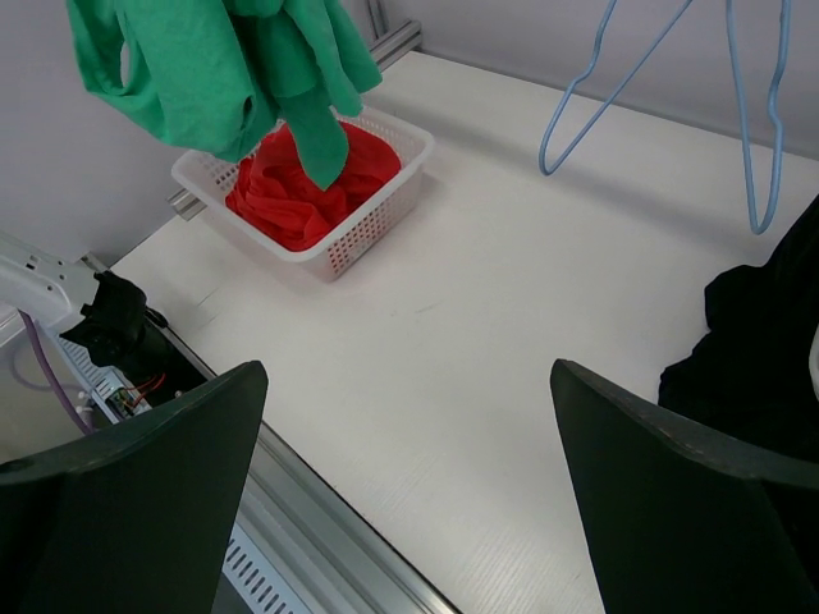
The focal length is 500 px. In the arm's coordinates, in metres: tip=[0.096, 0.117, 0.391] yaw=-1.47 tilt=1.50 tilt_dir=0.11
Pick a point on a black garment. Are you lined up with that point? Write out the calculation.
Black garment: at (744, 384)
Spot straight below the gripper: (492, 570)
Error right in the image ≈ 0.238 m
Error up in the image ≈ 0.131 m
Image right, in the arm's axes = (cos(yaw), sin(yaw)) = (cos(-1.47), sin(-1.47)) = (0.101, -0.995)
Image up, in the arm's axes = (-sin(yaw), cos(yaw)) = (0.995, 0.101)
Move = error right × image right + error up × image up = 0.238 × (0.101, -0.995) + 0.131 × (0.995, 0.101) = (0.154, -0.224) m
Goal = tip + move = (0.096, 0.117) + (0.154, -0.224) = (0.250, -0.107) m
Distance to move = √(0.154² + (-0.224)²) = 0.272 m
Lined up (within 0.02 m)? 0.272 ≥ 0.02, so no
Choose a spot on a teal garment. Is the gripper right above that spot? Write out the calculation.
Teal garment: at (220, 69)
Spot straight below the gripper: (492, 570)
Error right in the image ≈ -0.153 m
Error up in the image ≈ 0.294 m
Image right, in the arm's axes = (cos(yaw), sin(yaw)) = (cos(-1.47), sin(-1.47)) = (0.101, -0.995)
Image up, in the arm's axes = (-sin(yaw), cos(yaw)) = (0.995, 0.101)
Move = error right × image right + error up × image up = -0.153 × (0.101, -0.995) + 0.294 × (0.995, 0.101) = (0.277, 0.182) m
Goal = tip + move = (0.096, 0.117) + (0.277, 0.182) = (0.373, 0.299) m
Distance to move = √(0.277² + 0.182²) = 0.331 m
Lined up (within 0.02 m)? 0.331 ≥ 0.02, so no
